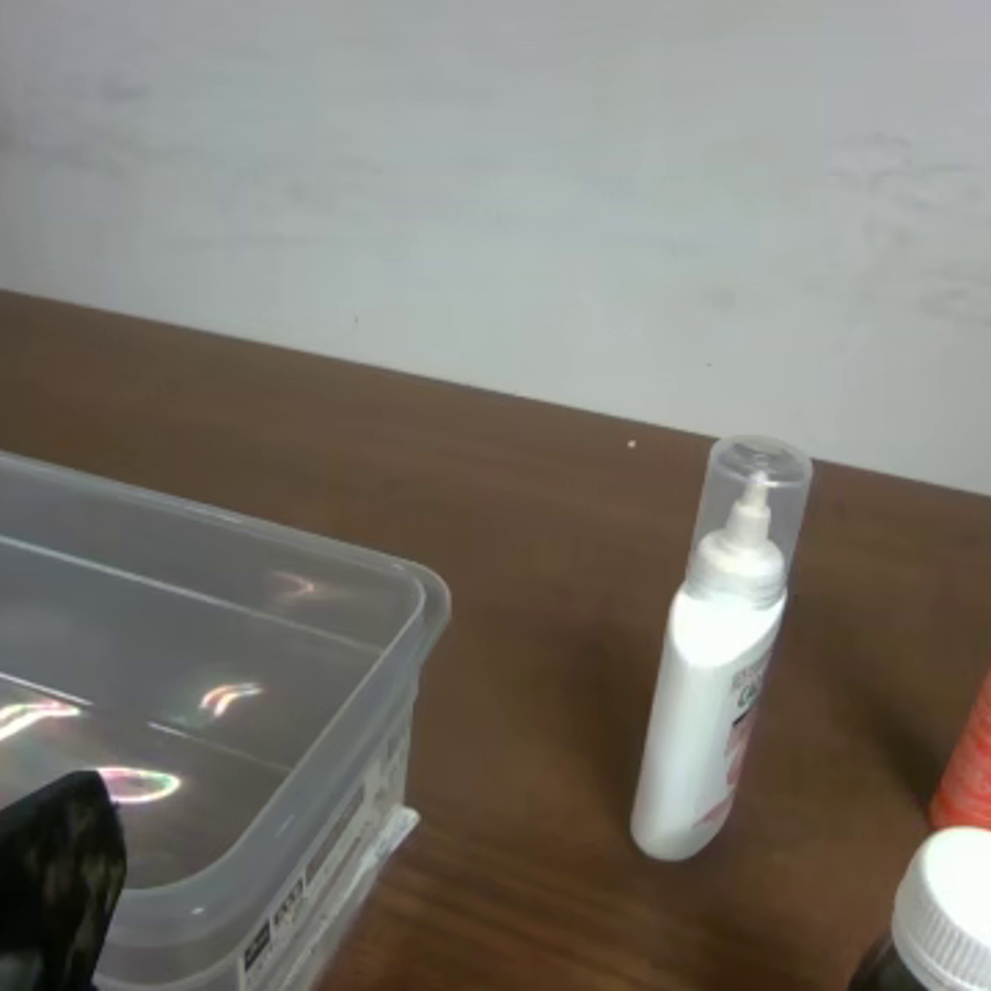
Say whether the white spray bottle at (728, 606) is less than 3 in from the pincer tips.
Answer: No
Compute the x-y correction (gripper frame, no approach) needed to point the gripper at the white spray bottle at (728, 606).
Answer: Right by 2.0 in; down by 2.8 in
